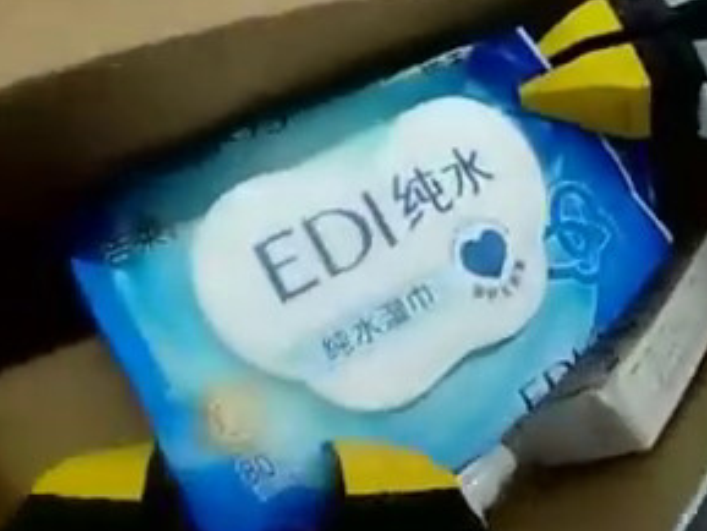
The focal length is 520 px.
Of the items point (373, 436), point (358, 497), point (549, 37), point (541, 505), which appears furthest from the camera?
point (549, 37)

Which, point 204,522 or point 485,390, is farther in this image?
point 485,390

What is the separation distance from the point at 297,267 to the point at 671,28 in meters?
0.153

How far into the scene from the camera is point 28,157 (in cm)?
9.2

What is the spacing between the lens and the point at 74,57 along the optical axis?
85mm

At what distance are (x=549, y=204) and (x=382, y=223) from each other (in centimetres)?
6.0

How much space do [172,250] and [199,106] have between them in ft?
0.121

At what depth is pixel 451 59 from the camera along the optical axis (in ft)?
0.537

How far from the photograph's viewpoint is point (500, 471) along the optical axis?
154mm

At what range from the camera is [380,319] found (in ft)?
0.444

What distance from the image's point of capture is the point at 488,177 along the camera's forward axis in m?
0.155

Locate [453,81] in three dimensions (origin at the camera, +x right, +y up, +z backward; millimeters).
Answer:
(35, 59, -161)

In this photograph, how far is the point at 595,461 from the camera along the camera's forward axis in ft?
0.498

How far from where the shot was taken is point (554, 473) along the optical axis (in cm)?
16.4

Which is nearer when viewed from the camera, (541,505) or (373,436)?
(373,436)

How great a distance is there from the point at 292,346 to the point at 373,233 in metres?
0.037

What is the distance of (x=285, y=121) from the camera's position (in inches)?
5.55

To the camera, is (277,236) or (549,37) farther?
(549,37)

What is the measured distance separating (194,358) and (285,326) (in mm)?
24

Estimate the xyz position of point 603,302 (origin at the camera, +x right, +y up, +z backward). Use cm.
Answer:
(8.3, -1.3, -15.6)

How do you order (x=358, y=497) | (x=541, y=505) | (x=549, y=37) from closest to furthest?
(x=358, y=497) < (x=541, y=505) < (x=549, y=37)

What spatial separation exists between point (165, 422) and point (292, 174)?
0.072 metres

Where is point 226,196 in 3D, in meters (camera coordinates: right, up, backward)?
(-0.033, 0.018, -0.132)
